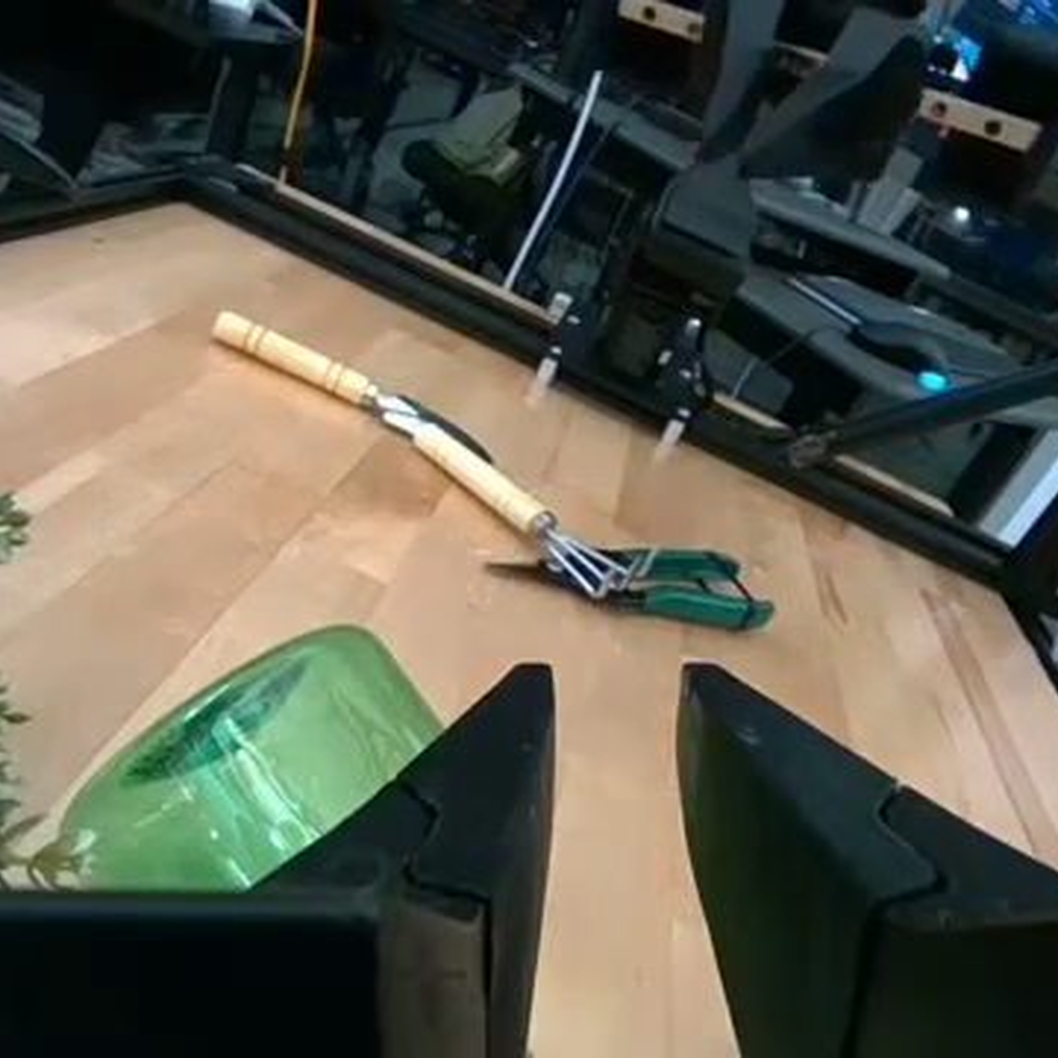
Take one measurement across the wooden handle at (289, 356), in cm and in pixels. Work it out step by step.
Physical span ≈ 9.5 cm
Edge pixels: (215, 321), (364, 392)
Span in the image = √((364 - 215)² + (392 - 321)²) = 165 px
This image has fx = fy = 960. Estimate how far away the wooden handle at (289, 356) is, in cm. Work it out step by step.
Depth = focal length × physical span / span in the image = 960 × 9.5 / 165 = 55.3 cm
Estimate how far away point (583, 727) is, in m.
0.397
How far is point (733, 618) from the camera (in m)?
0.511
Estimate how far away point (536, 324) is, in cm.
79.1
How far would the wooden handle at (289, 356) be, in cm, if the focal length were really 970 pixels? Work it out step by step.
Depth = focal length × physical span / span in the image = 970 × 9.5 / 165 = 55.8 cm
